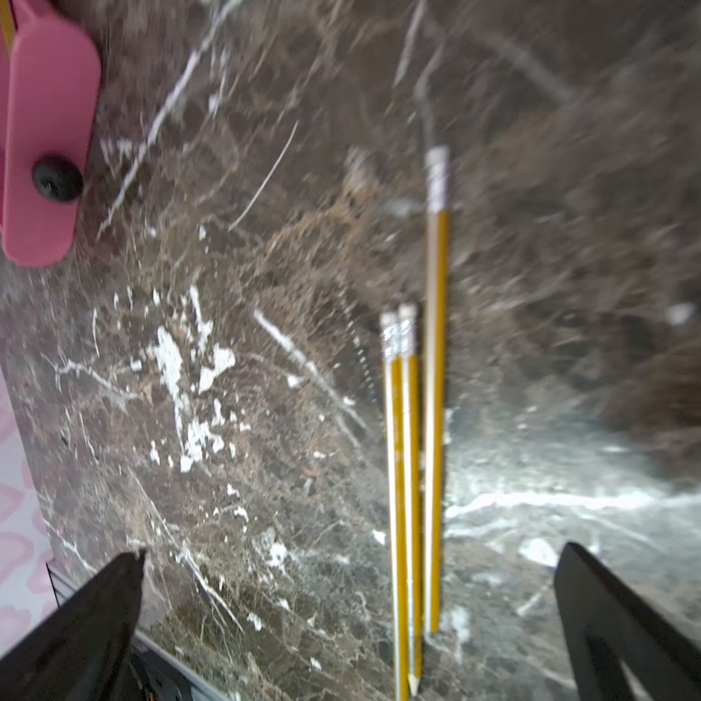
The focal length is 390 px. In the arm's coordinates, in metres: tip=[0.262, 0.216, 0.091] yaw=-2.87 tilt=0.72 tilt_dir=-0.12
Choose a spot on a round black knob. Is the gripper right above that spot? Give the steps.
Round black knob: pixel (57, 179)
Spot straight below the gripper: (469, 454)
Offset right in the image ≈ -0.282 m
Offset up in the image ≈ 0.122 m
Image right, in the arm's axes = (cos(yaw), sin(yaw)) = (cos(-2.87), sin(-2.87)) = (-0.963, -0.268)
Image up, in the arm's axes = (-sin(yaw), cos(yaw)) = (0.268, -0.963)
Move = offset right · image right + offset up · image up = -0.282 · (-0.963, -0.268) + 0.122 · (0.268, -0.963) = (0.304, -0.042) m
Goal = tip + move = (0.262, 0.216) + (0.304, -0.042) = (0.566, 0.174) m
Length of the move = √(0.304² + (-0.042)²) = 0.307 m
Lined up (within 0.02 m)? 0.307 ≥ 0.02, so no
